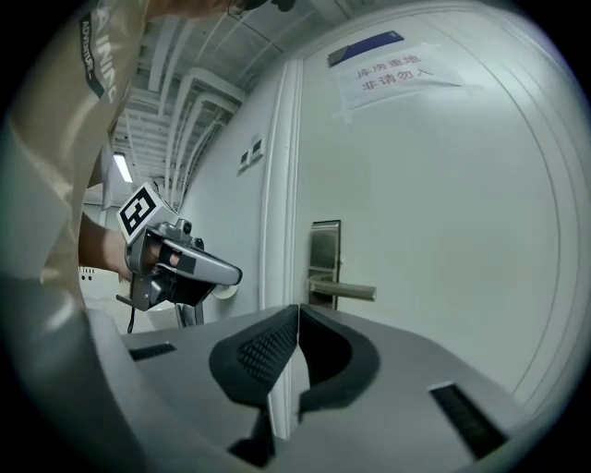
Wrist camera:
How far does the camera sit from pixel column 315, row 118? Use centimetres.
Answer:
34.2 centimetres
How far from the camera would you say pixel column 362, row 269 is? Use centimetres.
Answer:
24.4 centimetres
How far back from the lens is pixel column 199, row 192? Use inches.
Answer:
53.8 inches
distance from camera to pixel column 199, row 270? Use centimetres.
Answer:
14.2 centimetres
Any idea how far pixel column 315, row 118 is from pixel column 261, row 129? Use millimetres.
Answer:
319 millimetres
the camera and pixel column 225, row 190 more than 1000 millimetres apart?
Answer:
No
